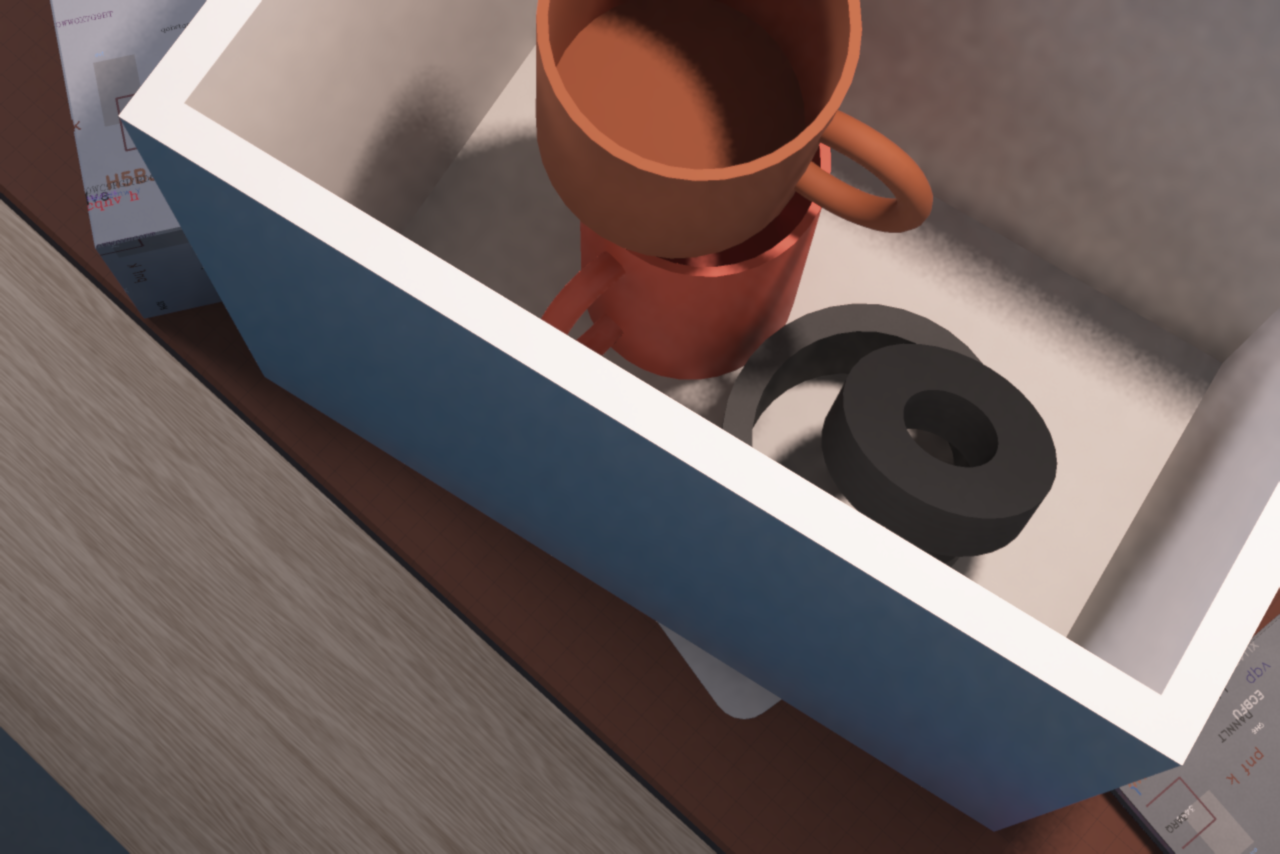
distant one of point [314, 768], the mug at [707, 117]:
Point [314, 768].
distant one of point [54, 400], point [585, 370]:
Point [54, 400].
distant one of point [298, 485], point [453, 182]:
Point [298, 485].
straight-line distance point [413, 146] to the mug at [707, 117]:
12 cm.
Euclidean point [314, 768]–point [585, 370]:
106 cm.
point [1091, 162] distance from lens:
63 cm.
point [413, 146] observed depth:
67 cm.
